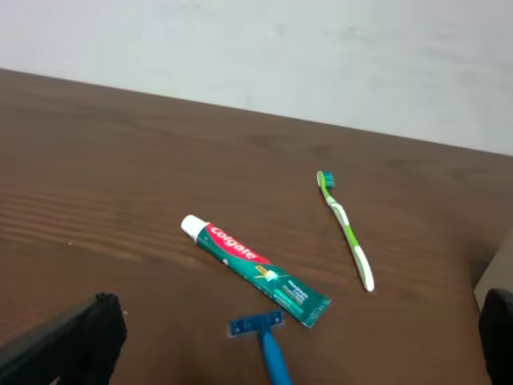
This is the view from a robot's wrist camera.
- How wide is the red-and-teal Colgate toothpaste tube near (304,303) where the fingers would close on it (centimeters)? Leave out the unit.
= 2.3
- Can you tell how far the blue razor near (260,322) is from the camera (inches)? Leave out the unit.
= 11.0
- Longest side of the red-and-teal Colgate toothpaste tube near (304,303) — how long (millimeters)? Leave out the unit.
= 146
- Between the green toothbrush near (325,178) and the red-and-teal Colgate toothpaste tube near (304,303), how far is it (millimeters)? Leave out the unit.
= 190
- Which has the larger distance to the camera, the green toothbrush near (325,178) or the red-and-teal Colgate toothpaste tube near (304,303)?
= green toothbrush
